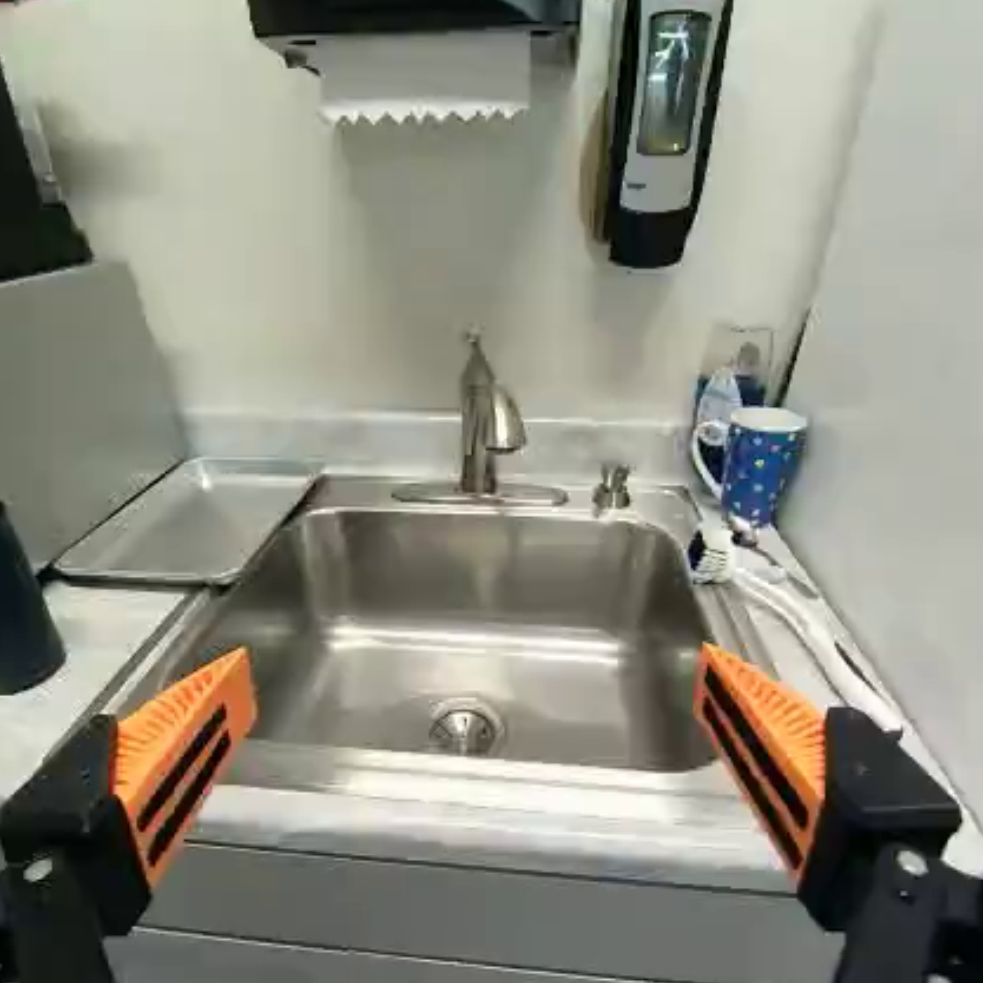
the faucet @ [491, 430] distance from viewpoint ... 29.6 inches.
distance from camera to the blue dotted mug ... 26.6 inches.
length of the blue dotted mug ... 5.4 inches.
